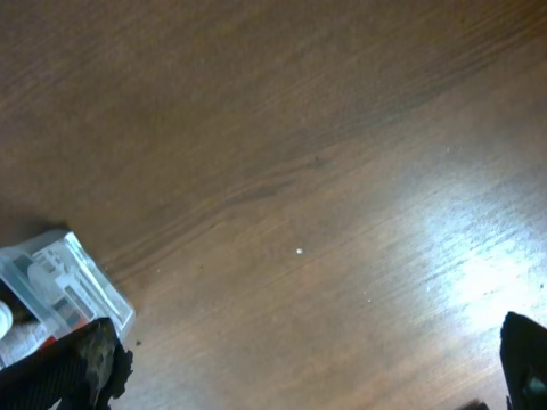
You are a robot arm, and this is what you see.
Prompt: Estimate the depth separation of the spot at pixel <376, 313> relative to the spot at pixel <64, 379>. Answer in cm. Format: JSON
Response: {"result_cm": 28.7}

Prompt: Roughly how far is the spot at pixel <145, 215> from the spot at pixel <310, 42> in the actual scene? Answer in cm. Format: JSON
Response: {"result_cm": 20.8}

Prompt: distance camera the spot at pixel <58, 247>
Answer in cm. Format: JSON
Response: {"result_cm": 30.8}

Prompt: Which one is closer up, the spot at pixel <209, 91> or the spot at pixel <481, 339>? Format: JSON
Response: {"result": "spot at pixel <209, 91>"}

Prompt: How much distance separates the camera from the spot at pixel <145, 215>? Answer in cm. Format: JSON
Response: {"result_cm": 33.8}

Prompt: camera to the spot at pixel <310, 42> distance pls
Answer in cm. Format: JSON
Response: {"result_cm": 30.3}

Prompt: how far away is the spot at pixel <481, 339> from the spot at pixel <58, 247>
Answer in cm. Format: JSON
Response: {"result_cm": 40.7}

